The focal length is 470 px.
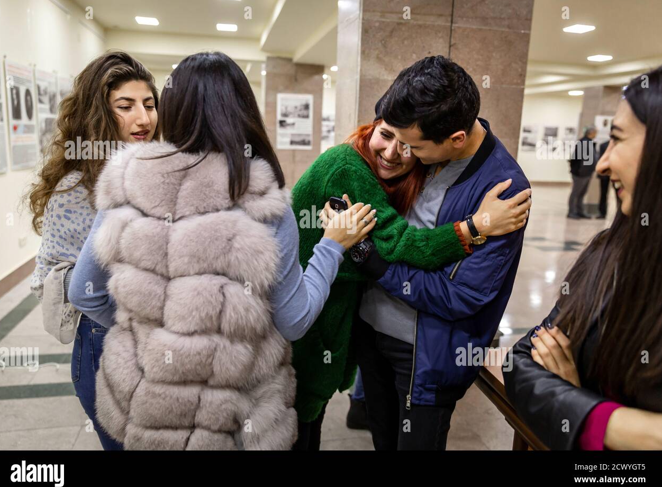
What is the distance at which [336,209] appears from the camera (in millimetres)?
1634

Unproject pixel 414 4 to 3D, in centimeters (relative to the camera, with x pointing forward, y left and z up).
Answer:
(301, -53, 152)

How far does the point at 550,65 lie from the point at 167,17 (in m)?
10.7

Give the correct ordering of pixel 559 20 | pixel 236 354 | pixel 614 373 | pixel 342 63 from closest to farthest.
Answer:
pixel 614 373 → pixel 236 354 → pixel 342 63 → pixel 559 20

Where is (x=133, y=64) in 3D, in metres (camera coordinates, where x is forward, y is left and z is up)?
(1.74, 0.73, 0.66)

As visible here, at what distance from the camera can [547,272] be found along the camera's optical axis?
6.99 metres

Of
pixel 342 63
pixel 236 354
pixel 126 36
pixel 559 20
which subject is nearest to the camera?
pixel 236 354

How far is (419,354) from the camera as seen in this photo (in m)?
1.64

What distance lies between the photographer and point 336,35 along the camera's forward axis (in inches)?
334

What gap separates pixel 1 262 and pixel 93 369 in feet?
16.2

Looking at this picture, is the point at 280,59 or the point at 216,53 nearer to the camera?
the point at 216,53

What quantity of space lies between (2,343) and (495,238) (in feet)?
14.6

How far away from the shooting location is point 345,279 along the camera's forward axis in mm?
1704

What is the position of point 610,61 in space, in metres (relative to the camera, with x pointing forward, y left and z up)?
(13.27, -7.85, 5.10)

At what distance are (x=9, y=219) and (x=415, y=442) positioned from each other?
587cm

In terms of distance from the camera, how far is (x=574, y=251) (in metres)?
8.29

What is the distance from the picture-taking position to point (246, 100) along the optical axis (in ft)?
4.12

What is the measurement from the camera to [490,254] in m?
1.52

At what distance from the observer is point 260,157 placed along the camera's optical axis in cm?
130

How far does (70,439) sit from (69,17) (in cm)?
784

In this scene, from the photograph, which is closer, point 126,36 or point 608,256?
point 608,256

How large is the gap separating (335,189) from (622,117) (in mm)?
872
